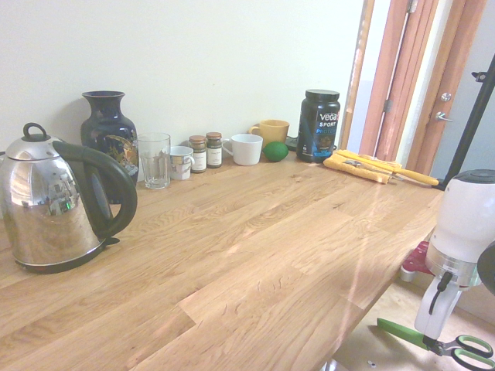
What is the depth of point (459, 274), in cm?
46.2
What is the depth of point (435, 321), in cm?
45.4
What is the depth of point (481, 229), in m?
0.42
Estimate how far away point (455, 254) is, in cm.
45.6
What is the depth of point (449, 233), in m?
0.46
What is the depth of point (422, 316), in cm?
46.6
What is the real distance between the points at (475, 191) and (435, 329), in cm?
21.8
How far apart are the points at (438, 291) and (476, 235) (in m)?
0.10
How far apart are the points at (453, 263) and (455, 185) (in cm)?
12.2
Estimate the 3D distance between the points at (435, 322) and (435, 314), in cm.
1.2
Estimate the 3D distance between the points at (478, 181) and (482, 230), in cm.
7.2
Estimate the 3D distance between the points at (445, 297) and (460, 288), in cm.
5.5
